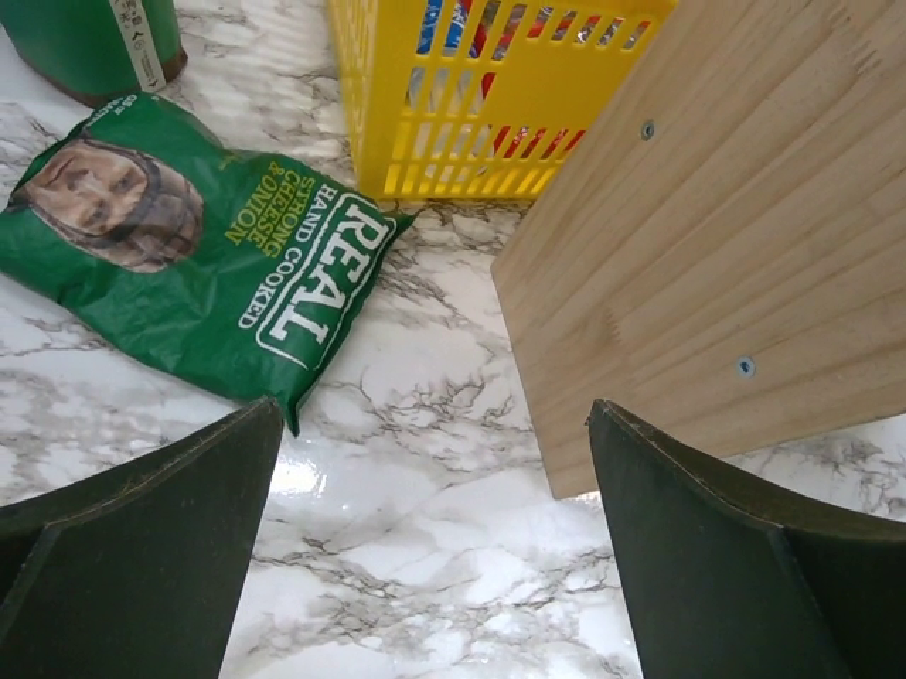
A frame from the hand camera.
For someone facing the lens head-on, which arm, left or right, could reach the green bag at (221,265) without crossing their body? right
In an unaltered print of this photo, which half, left or right, should you tell a friend to check for the green bag at (221,265)? left
